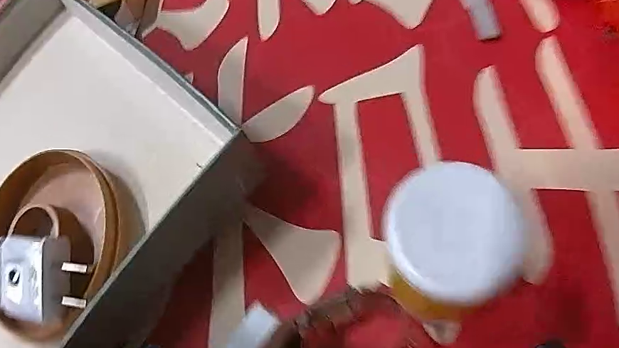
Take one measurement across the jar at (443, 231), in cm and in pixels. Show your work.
Actual span ≈ 3.6 cm
Edges: (408, 176), (489, 301)
Apparent span = sqrt((489 - 408)^2 + (301 - 176)^2) = 149 px
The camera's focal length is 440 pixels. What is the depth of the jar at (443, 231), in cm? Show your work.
Depth = focal length * actual span / apparent span = 440 * 3.6 / 149 = 10.6 cm
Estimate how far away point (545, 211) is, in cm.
16.4
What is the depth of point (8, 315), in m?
0.144
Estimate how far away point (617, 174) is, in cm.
16.6
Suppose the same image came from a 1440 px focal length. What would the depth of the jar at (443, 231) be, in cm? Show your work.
Depth = focal length * actual span / apparent span = 1440 * 3.6 / 149 = 34.8 cm
